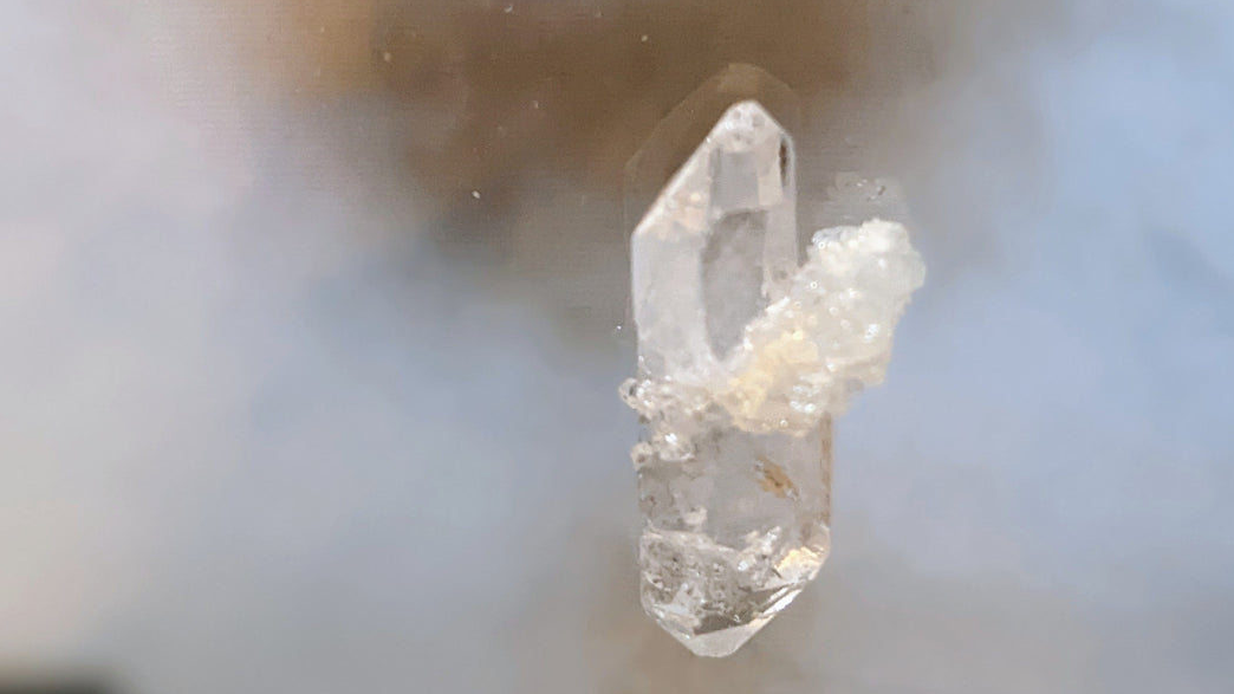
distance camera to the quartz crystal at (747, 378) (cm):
5.0
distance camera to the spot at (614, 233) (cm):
5.3
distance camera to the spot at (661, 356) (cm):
5.2
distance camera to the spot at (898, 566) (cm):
5.3
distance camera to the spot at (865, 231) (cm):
5.3
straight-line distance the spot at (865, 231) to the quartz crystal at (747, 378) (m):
0.008
